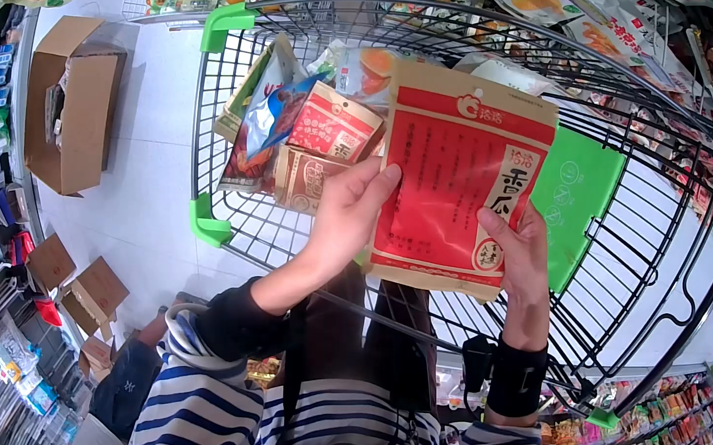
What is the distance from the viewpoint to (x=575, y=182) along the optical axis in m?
0.394

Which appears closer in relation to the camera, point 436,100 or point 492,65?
point 436,100

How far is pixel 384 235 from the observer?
0.270 meters

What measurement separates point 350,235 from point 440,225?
3.17 inches

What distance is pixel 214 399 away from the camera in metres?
0.221

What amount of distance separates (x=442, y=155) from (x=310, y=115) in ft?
1.129

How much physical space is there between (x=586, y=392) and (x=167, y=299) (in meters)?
1.815

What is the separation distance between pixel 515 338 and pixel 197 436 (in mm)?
319

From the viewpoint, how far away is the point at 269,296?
255mm

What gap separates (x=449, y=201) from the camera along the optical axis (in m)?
0.242

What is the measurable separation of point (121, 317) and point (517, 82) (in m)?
2.316

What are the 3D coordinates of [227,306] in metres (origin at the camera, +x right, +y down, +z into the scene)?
(-0.126, 0.080, 0.268)

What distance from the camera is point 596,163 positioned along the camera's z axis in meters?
0.356

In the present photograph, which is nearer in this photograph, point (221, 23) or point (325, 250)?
point (325, 250)

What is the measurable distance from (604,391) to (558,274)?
1.931m

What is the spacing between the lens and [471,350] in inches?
11.21

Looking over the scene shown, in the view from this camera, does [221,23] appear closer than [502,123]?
No

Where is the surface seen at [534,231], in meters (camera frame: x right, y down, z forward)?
(0.164, 0.004, 0.244)

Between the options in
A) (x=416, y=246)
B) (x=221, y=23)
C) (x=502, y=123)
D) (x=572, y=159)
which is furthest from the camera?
(x=572, y=159)

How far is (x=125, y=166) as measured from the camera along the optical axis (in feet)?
3.393

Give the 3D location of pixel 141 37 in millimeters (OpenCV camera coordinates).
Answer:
(-821, -748, 782)

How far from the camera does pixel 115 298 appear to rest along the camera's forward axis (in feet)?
4.377

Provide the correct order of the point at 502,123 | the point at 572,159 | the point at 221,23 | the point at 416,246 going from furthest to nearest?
the point at 572,159 > the point at 221,23 > the point at 416,246 > the point at 502,123
